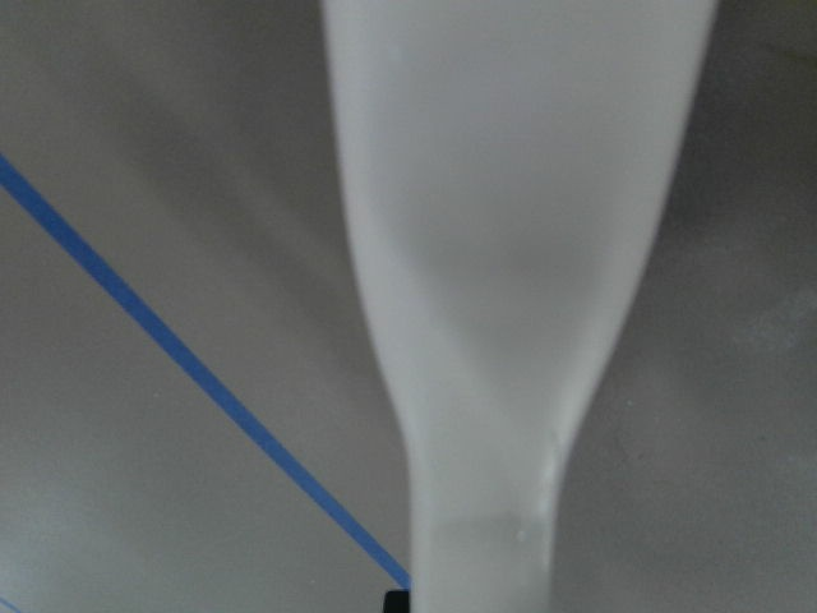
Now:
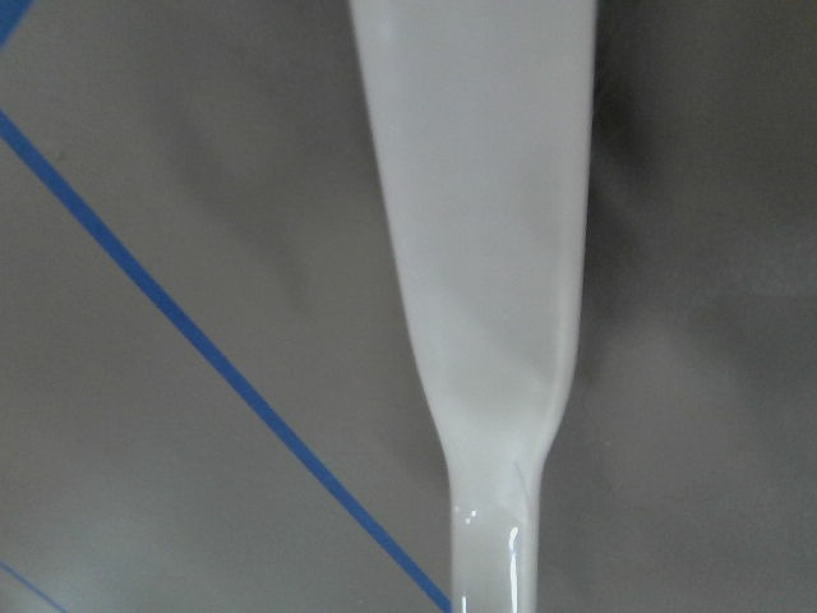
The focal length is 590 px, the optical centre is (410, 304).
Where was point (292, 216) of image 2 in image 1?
[210, 83]
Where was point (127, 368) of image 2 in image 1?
[11, 307]
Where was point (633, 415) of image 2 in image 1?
[667, 368]
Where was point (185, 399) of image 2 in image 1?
[89, 347]
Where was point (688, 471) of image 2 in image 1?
[728, 440]
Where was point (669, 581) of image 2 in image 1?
[683, 566]
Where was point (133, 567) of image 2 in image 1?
[53, 543]
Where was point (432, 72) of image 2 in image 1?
out of view
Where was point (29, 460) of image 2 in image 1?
out of view
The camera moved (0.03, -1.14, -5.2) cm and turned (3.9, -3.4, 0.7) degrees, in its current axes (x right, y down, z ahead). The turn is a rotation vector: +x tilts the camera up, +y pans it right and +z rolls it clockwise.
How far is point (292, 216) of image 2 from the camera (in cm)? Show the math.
Same point in image 1: (210, 83)
Lens distortion: small
Without the rotation = (210, 83) rotated by (-3.9, 3.4, -0.7) degrees = (250, 133)
Disparity in y = 133 - 216 = -83 px
Pixels from centre = 133 - 304 = -171 px
Depth = (focal length * move down - pixels from centre * move ahead) / disparity = (590 * (-1.14) - (-171) * (-5.2)) / (-83) = (-672.6 - 889.2) / (-83) = -1561.8 / (-83) = 18.8 cm
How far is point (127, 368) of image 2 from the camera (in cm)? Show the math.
Same point in image 1: (11, 307)
Lens distortion: small
Without the rotation = (11, 307) rotated by (-3.9, 3.4, -0.7) degrees = (59, 351)
Disparity in x = 59 - 127 = -68 px
Pixels from centre = 59 - 410 = -351 px
Depth = (focal length * move right - pixels from centre * move ahead) / disparity = (590 * 0.03 - (-351) * (-5.2)) / (-68) = (17.7 - 1825.2) / (-68) = -1807.5 / (-68) = 26.6 cm
